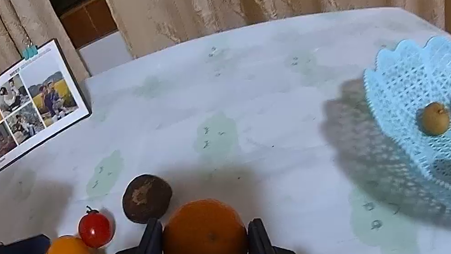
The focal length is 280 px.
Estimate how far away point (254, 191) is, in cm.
20.7
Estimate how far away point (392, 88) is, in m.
0.19
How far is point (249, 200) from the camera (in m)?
0.20
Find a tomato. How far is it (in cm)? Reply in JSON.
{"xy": [95, 227], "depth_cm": 20.5}
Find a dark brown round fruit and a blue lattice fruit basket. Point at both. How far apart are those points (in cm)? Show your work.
Dark brown round fruit: at (148, 194), depth ≈ 21.2 cm
Blue lattice fruit basket: at (412, 76), depth ≈ 19.3 cm
Gap in the image plane ≈ 25.1 cm
Depth gap = 21.2 - 19.3 = 1.9 cm
Straight-line distance = √(gap in the image plane² + depth gap²) = √(25.1² + 1.9²) = 25.2 cm
